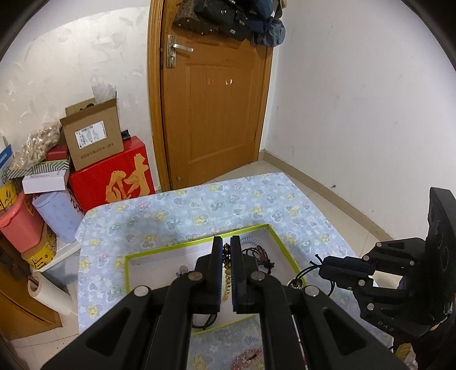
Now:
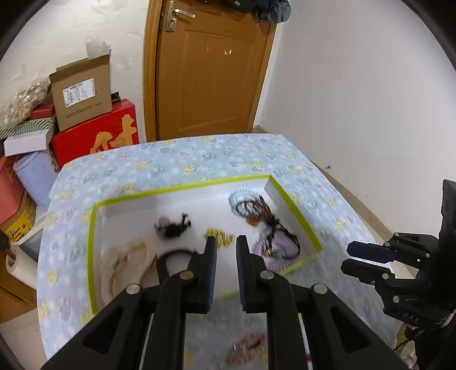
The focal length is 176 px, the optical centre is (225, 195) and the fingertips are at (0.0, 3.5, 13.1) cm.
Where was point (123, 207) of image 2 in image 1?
[150, 257]
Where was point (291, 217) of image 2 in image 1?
[284, 259]
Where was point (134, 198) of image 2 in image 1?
[158, 251]
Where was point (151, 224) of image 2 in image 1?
[173, 272]
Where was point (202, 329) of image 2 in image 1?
[214, 345]
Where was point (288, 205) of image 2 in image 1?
[282, 251]
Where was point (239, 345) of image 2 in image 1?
[241, 357]
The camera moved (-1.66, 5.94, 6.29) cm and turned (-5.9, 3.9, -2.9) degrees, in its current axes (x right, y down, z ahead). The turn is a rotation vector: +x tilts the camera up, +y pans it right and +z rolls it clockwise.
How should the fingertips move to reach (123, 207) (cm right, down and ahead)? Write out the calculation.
Match in image 1: (150, 257)
Lens distortion: too large to triangulate
Depth ≈ 21.5 cm
Right of the camera ≈ -14.2 cm
Down from the camera ≈ 1.6 cm
From the fingertips = (right, down, depth) − fingertips = (-14.2, 1.6, 21.5) − (0.0, 3.5, 13.1) = (-14.2, -1.9, 8.4) cm
Would the fingertips close on that exact spot? no
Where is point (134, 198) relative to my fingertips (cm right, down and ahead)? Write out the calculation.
Match in image 1: (158, 251)
Lens distortion: too large to triangulate
Depth ≈ 21.5 cm
Right of the camera ≈ -12.4 cm
Down from the camera ≈ 0.4 cm
From the fingertips = (right, down, depth) − fingertips = (-12.4, 0.4, 21.5) − (0.0, 3.5, 13.1) = (-12.4, -3.1, 8.4) cm
Would the fingertips close on that exact spot? no
